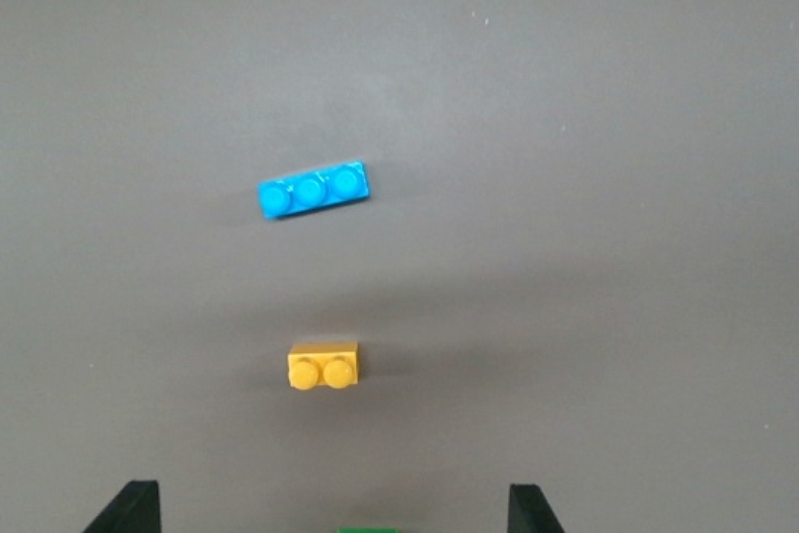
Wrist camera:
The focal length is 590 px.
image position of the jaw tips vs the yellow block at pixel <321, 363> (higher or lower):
lower
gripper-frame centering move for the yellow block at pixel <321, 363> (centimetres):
left: 3.9 and down: 5.3
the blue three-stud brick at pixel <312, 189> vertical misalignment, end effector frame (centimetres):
up: 10.3
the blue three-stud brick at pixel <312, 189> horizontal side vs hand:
left
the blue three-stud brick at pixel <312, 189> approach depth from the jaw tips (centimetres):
35.3
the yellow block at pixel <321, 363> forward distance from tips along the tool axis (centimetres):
37.5
